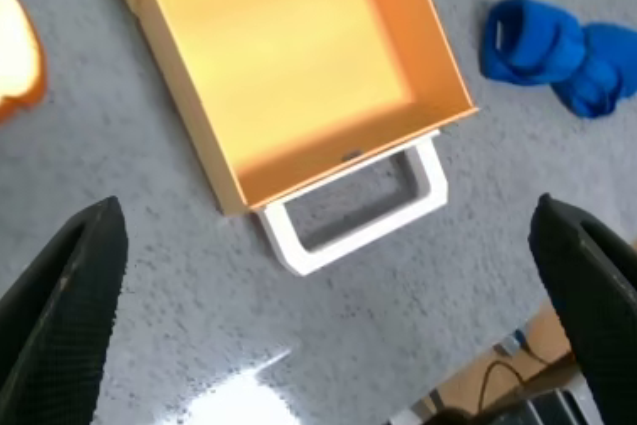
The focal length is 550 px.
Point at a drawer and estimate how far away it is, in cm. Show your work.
Position in the image: (297, 59)
Opposite edges: (182, 118), (432, 3)
Span in pixels = √((432 − 182)² + (118 − 3)²) = 275 px
True span ≈ 20.1 cm
Distance = focal length × true span ÷ span in pixels = 550 × 20.1 ÷ 275 = 40.2 cm
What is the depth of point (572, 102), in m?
0.51
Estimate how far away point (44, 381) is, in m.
0.08
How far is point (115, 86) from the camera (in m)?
0.37
